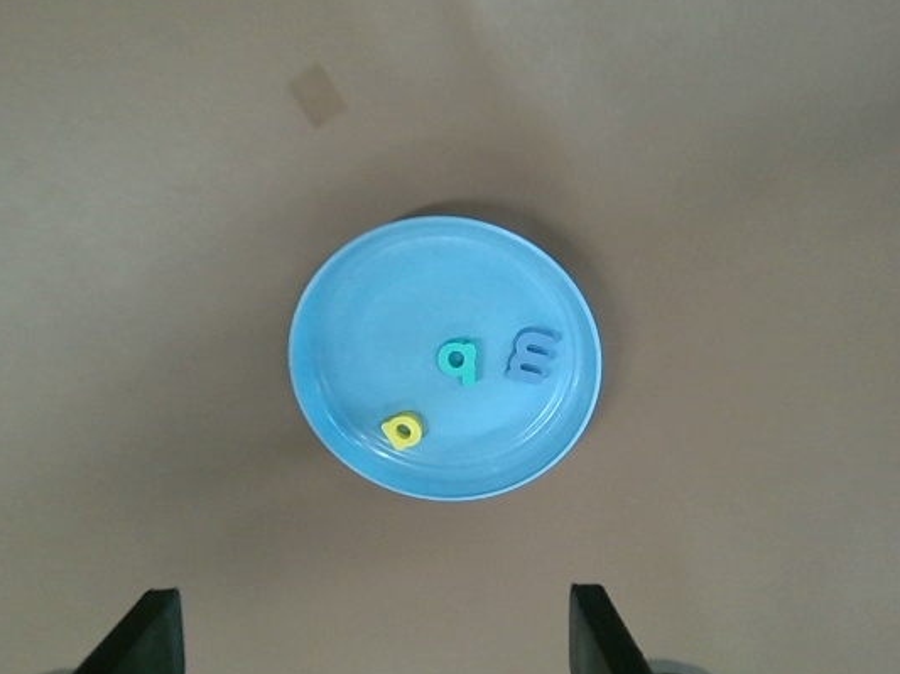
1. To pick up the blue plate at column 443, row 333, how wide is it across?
7.7 inches
